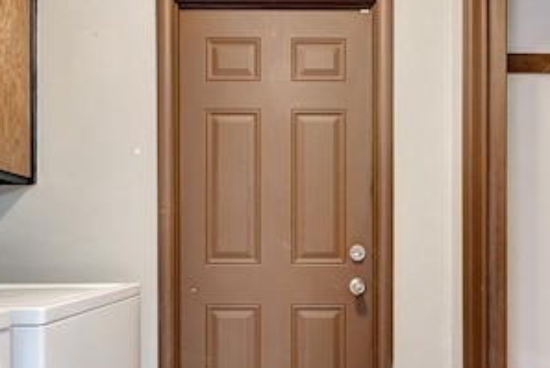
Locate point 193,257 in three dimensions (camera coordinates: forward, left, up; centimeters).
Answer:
(206, 33, -31)

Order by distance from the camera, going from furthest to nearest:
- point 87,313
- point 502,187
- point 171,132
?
point 171,132 > point 502,187 > point 87,313

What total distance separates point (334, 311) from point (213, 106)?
3.19ft

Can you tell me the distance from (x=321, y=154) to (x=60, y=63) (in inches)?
43.1

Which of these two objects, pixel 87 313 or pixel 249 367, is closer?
pixel 87 313

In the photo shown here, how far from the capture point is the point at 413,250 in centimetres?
200

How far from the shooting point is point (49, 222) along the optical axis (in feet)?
6.63

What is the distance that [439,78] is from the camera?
207 cm

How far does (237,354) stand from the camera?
6.60ft

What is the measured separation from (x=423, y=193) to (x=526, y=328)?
66 cm

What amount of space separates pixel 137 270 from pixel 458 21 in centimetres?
157

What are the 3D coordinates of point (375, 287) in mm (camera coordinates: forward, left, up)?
(2014, -404, -426)

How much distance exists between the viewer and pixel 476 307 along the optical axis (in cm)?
171

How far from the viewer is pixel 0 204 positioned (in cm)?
202

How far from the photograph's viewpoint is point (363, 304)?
6.66 feet

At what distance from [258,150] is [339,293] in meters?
0.67

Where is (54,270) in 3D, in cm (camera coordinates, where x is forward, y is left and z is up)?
(199, 88, -35)

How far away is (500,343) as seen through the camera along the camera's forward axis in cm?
167

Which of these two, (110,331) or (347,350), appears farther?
(347,350)

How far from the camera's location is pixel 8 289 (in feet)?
4.97

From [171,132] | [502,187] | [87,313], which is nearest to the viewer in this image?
[87,313]

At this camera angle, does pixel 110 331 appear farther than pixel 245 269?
No

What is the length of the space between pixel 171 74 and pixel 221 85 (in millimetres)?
202
